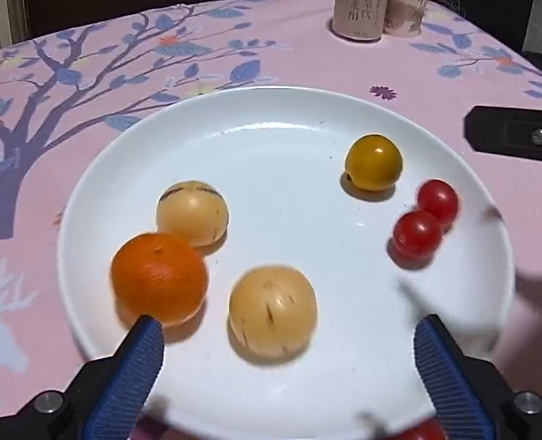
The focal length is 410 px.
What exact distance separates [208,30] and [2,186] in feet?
1.029

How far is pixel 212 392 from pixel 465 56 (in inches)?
19.25

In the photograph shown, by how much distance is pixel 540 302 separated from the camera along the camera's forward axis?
21.6cm

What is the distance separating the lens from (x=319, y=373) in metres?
0.185

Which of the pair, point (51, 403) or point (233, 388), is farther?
point (233, 388)

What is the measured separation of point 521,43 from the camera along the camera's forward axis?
54.32 inches

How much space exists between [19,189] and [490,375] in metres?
0.319

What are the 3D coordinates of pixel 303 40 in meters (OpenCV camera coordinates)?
(0.038, -0.218, 0.456)

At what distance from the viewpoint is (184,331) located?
0.197m

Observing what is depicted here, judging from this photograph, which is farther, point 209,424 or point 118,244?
point 118,244

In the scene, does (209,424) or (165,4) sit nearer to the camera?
(209,424)

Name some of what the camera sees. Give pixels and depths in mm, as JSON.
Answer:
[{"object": "yellow-orange fruit", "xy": [375, 160], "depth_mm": 248}, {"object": "white plate", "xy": [267, 120], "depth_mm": 304}]

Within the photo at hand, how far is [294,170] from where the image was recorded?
28.2cm

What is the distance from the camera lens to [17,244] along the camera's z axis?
0.239 meters

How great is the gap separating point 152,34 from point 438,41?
1.234 ft

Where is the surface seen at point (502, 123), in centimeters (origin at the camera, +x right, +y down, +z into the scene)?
(8.7, -3.7, 13.3)

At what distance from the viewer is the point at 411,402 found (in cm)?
15.2

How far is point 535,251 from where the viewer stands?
0.244 m
